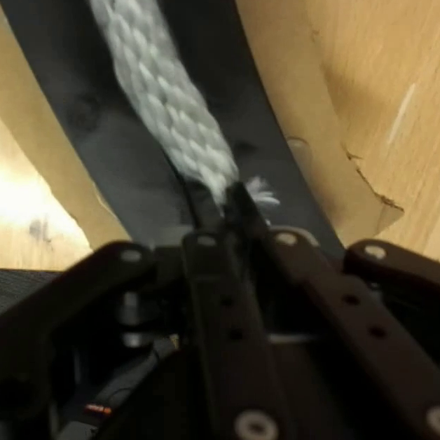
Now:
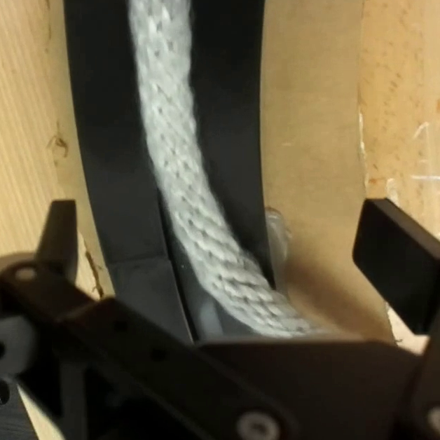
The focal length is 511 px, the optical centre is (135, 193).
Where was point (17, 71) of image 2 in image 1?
out of view
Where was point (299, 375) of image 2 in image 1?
on the gripper
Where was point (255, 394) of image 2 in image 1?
on the gripper
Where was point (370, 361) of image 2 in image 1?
on the gripper
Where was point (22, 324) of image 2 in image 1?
on the gripper
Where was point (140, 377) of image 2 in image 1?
on the gripper
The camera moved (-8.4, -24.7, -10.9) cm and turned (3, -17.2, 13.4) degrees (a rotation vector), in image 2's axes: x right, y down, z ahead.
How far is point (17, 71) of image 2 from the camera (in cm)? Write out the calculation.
In image 1: out of view, so can't triangulate
Estimated depth ~ 24.8 cm
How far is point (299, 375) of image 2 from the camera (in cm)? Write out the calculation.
In image 1: it moves with the camera, so can't triangulate
Estimated depth ~ 8.8 cm
